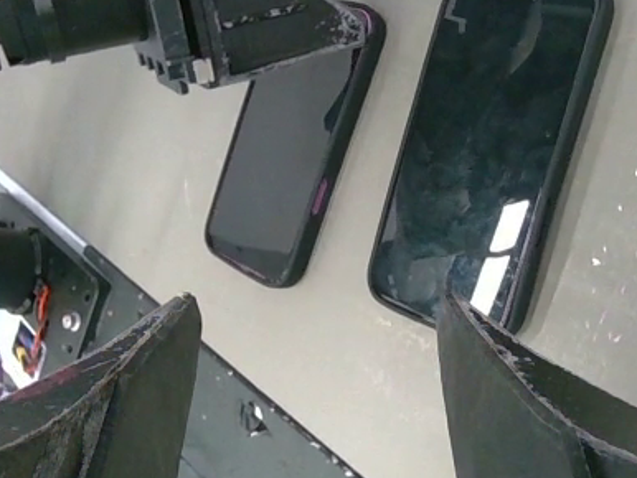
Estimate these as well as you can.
how far do the fingers have to go forward to get to the phone at x=520, y=38
Report lengths in centimetres. -> The approach depth from the fingertips to the phone at x=520, y=38 is about 14.5 centimeters.
Which way must you shift to be aligned with the phone at x=520, y=38: left or right? -> Measured against the claw, the phone at x=520, y=38 lies right.
